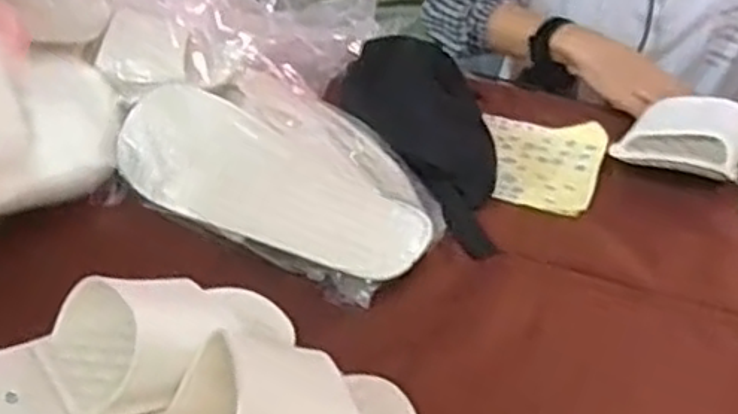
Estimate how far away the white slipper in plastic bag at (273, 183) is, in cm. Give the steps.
Endpoints: (122, 122), (425, 252)
Physical span ≈ 25.9 cm
Apparent span = sqrt((425 - 122)^2 + (252 - 122)^2) = 330 px
Focal length ≈ 900 px
Distance from the camera = focal length * physical span / apparent span = 900 * 25.9 / 330 = 70.6 cm
